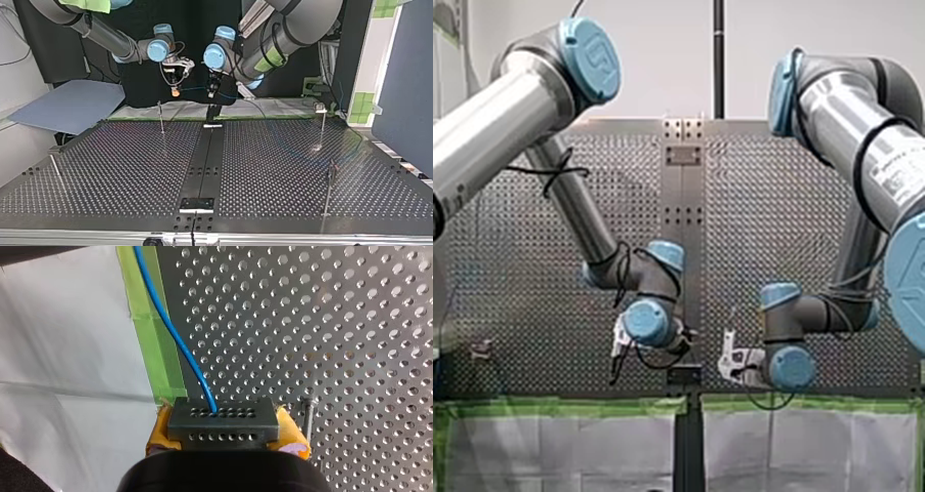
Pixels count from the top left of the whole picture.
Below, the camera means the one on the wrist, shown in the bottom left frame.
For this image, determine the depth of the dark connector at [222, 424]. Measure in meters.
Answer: Maybe 0.119 m.
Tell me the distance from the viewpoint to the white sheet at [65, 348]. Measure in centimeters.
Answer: 44.4 cm.
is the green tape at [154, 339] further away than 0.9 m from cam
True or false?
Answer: false
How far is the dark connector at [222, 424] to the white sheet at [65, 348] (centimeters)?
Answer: Around 39.8 cm, point to point.
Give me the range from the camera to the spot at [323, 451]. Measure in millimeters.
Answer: About 370 mm from the camera.
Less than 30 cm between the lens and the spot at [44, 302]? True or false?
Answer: false
